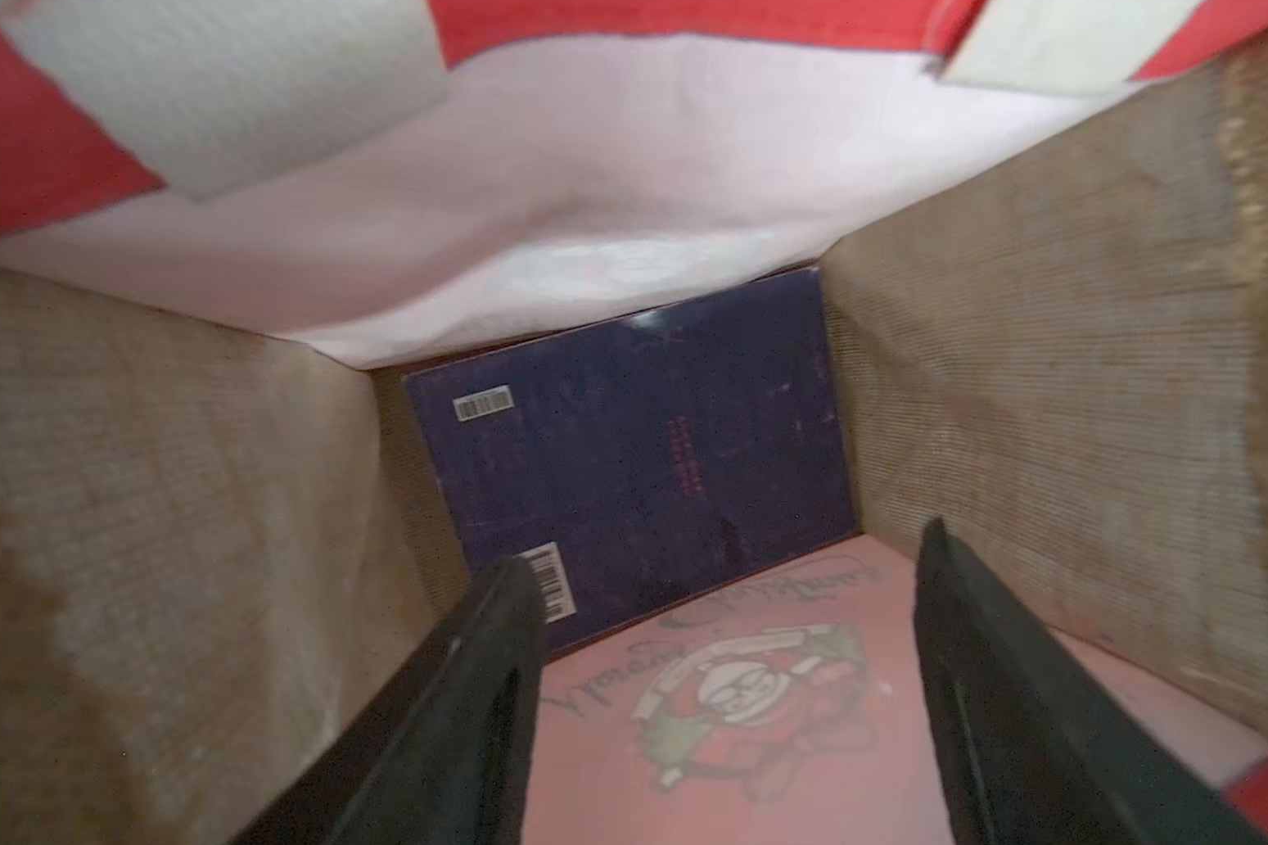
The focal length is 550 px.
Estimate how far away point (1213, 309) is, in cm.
12.7
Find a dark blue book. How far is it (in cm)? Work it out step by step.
Position in the image: (636, 446)
Edges: (453, 520), (837, 417)
Size in pixels = √((837 − 453)² + (520 − 417)²) = 398 px
Real size ≈ 18.6 cm
Distance = focal length × real size ÷ size in pixels = 550 × 18.6 ÷ 398 = 25.7 cm
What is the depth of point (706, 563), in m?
0.27
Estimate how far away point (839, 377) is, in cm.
26.8
